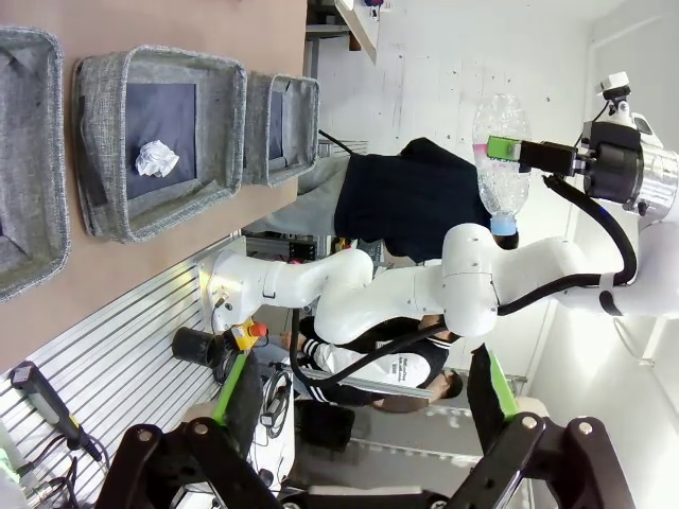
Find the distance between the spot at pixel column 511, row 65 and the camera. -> 294.4 centimetres.
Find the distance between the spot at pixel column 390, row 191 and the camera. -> 154.5 centimetres.
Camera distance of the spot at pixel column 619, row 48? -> 220.4 centimetres.
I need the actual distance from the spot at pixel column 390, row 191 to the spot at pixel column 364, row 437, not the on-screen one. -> 260.6 centimetres.
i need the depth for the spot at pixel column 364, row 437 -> 330.6 centimetres.
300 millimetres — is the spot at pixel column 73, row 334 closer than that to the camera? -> No.
